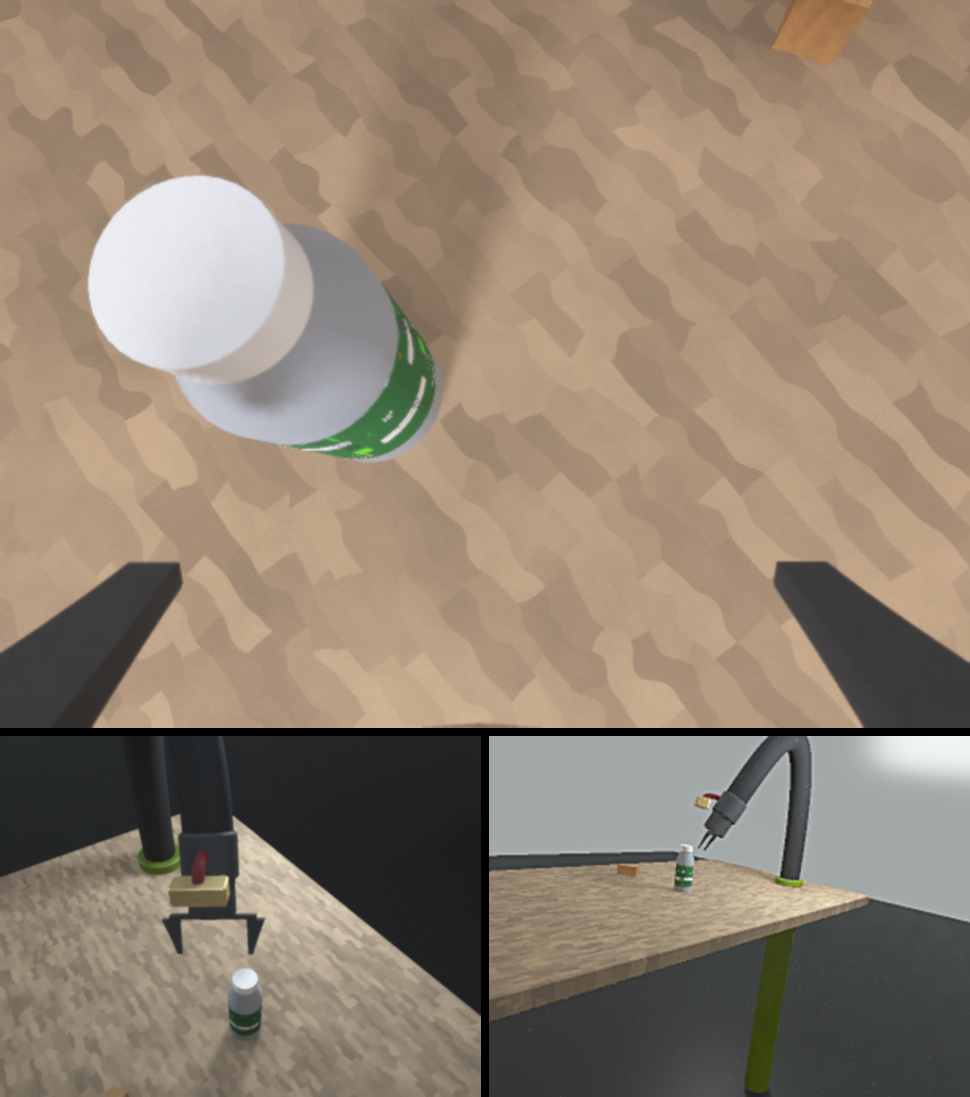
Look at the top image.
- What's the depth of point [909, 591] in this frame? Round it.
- 19 centimeters
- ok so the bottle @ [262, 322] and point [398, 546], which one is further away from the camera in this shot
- point [398, 546]
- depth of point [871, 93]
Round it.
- 22 centimeters
